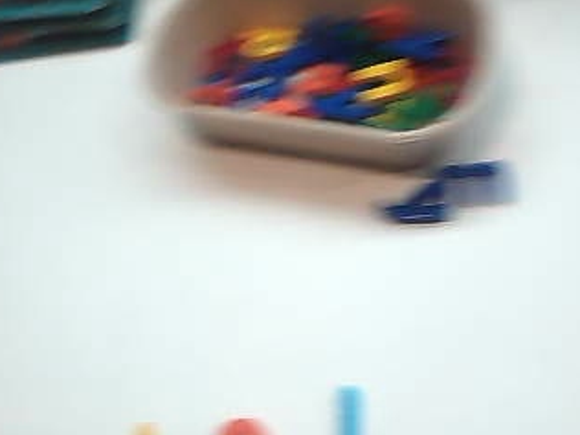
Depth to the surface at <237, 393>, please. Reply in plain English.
In camera coordinates, the surface at <237, 393> has a depth of 15.4 inches.
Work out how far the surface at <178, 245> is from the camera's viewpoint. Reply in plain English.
In camera coordinates, the surface at <178, 245> has a depth of 17.5 inches.
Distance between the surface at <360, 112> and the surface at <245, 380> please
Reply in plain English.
The vector from the surface at <360, 112> to the surface at <245, 380> has a length of 6.0 inches.
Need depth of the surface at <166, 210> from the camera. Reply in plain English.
The z-distance from the camera to the surface at <166, 210> is 18.1 inches.
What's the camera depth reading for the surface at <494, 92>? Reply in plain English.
The camera depth at the surface at <494, 92> is 17.8 inches.
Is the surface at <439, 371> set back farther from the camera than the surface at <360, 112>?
no
